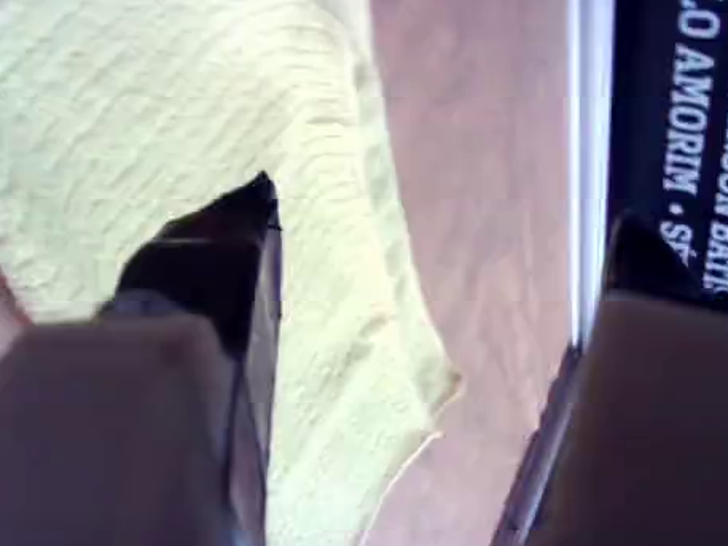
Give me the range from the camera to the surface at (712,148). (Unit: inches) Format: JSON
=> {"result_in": 26}
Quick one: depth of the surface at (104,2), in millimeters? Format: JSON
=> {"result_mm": 179}
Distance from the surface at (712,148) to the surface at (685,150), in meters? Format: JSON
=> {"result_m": 0.02}
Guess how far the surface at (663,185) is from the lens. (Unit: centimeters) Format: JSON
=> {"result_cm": 71}
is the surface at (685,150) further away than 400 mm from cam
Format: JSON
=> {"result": true}
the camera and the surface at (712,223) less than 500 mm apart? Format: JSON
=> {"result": false}
